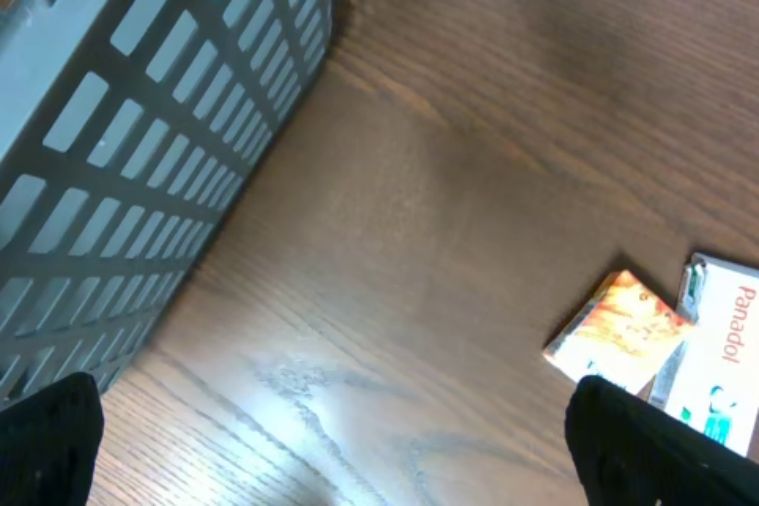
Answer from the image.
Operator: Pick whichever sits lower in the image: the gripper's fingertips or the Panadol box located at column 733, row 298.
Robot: In the image, the gripper's fingertips appear lower than the Panadol box located at column 733, row 298.
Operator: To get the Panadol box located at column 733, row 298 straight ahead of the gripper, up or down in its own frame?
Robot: It's down in the gripper's frame.
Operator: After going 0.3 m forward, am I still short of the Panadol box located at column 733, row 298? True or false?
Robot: false
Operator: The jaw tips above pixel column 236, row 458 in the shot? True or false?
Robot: True.
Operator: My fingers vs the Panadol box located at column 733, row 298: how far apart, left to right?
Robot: Around 0.262 m right.
